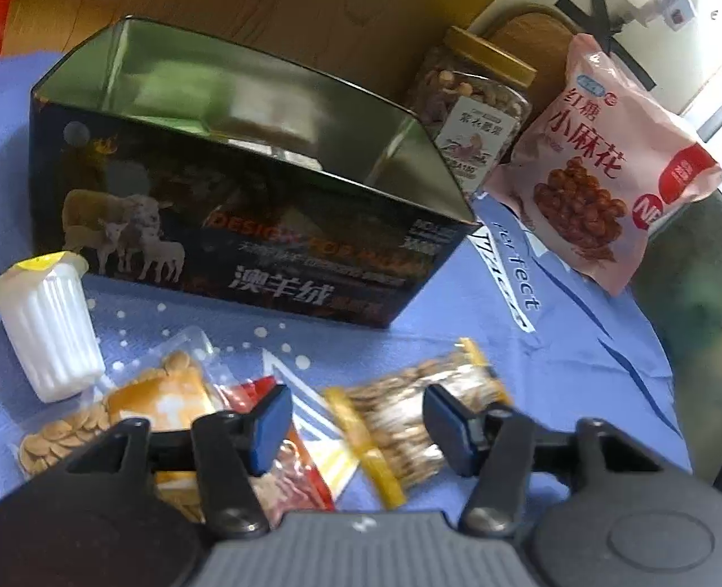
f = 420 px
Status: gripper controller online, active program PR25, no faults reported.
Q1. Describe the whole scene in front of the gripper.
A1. An open dark box stands on a blue cloth, with a small white cup and some clear snack packets in front of it. Behind it to the right are a jar with a gold lid and a pink bag with Chinese writing. The gripper's dark fingers with blue pads reach in from the bottom edge.

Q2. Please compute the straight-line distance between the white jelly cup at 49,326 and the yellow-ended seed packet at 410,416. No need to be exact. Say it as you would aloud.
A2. sixteen centimetres

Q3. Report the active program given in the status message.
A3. The active program is PR25.

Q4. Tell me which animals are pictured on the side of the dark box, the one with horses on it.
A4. The animals pictured on the dark box are sheep, not horses.

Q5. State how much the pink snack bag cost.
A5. I can't tell what the pink bag cost from a photo.

